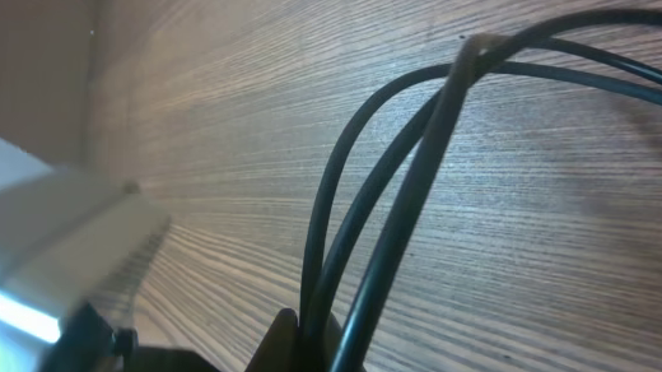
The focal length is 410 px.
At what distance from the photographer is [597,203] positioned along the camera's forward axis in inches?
6.03

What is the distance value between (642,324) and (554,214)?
44 millimetres

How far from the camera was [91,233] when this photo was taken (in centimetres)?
6.5

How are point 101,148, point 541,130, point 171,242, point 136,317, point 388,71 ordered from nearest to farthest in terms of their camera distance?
point 541,130 < point 388,71 < point 171,242 < point 136,317 < point 101,148

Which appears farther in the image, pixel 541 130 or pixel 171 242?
pixel 171 242

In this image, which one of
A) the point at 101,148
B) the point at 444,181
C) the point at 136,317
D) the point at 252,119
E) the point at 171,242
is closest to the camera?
the point at 444,181

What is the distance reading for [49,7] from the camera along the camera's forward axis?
2.190ft

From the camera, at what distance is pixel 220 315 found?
33.5 cm

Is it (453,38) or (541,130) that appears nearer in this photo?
(541,130)

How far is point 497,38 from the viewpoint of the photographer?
17.8cm

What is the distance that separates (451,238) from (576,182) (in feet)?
0.185

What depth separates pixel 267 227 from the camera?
0.970 feet

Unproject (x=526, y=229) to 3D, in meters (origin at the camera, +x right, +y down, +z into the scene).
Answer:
(0.078, 0.018, 0.171)

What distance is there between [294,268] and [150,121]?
0.309m

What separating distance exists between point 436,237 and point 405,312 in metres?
0.042

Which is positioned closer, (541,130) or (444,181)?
(541,130)

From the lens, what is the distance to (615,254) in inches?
5.86

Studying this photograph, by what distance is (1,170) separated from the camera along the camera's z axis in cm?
6.7

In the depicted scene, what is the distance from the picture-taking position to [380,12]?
23.2 centimetres

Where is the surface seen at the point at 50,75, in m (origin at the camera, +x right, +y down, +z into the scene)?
(-0.482, -0.189, 0.674)

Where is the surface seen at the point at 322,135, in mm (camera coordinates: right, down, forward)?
(-5, -32, 260)

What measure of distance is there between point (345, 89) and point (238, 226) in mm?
143

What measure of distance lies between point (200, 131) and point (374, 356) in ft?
0.849
